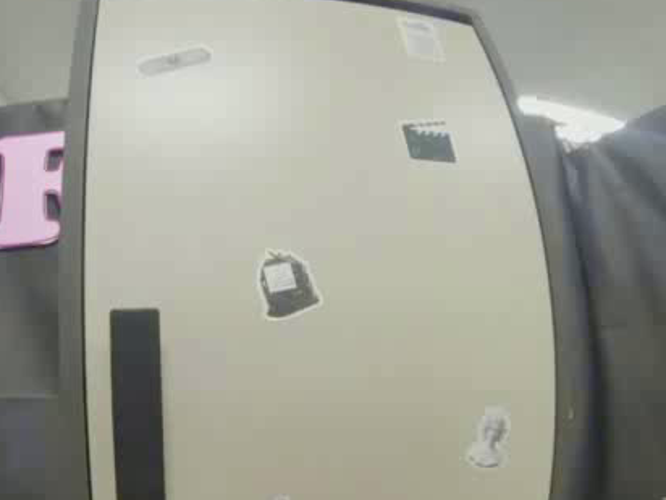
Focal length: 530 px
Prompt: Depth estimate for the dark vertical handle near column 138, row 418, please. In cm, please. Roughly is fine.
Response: 28 cm

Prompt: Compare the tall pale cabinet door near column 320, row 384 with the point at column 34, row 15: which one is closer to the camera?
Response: the tall pale cabinet door near column 320, row 384

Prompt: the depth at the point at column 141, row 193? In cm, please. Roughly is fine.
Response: 33 cm

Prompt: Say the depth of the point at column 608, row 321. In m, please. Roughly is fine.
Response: 1.11 m

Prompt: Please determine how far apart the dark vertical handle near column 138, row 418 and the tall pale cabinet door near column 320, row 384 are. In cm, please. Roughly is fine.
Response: 12 cm

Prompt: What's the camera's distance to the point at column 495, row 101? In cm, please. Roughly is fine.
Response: 46 cm

